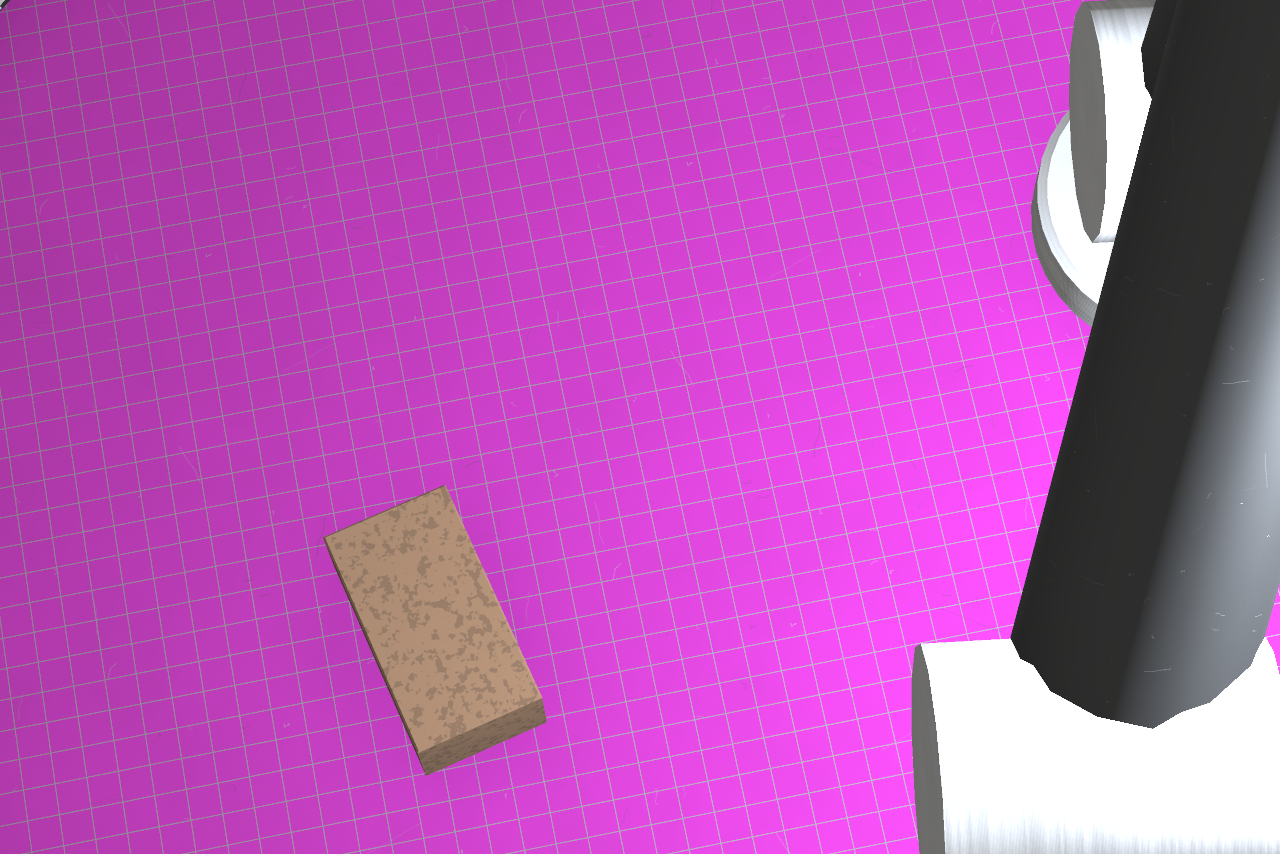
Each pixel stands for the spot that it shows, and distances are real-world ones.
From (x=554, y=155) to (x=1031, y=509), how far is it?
27.2 centimetres

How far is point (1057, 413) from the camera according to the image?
4.467 ft

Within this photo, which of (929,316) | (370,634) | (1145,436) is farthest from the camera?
(929,316)

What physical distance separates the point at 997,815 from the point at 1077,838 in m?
0.03

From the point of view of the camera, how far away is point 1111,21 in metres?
1.25

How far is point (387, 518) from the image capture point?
1304mm

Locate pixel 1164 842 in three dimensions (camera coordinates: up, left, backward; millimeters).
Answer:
(-127, -161, -938)

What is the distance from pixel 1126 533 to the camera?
0.94m

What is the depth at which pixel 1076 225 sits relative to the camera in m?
1.35

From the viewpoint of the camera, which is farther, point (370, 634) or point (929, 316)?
point (929, 316)

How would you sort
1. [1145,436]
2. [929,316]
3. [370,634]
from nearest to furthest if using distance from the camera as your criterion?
[1145,436]
[370,634]
[929,316]

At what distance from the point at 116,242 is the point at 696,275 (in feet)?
0.87

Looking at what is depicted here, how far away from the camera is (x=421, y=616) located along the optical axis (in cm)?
128.9

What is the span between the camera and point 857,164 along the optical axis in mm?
1403

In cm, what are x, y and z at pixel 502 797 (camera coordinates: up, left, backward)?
(-15.8, 5.9, -130.8)

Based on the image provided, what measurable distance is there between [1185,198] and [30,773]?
61.9 cm

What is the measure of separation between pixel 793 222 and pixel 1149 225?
46.9cm

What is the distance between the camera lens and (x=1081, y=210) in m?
1.31

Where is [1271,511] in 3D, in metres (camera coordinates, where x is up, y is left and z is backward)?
(-0.026, -0.193, -0.938)

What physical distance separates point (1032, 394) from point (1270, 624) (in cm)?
14.5

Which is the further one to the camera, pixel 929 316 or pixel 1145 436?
pixel 929 316

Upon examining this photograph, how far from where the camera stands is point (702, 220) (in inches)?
54.91

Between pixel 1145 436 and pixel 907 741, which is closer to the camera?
pixel 1145 436
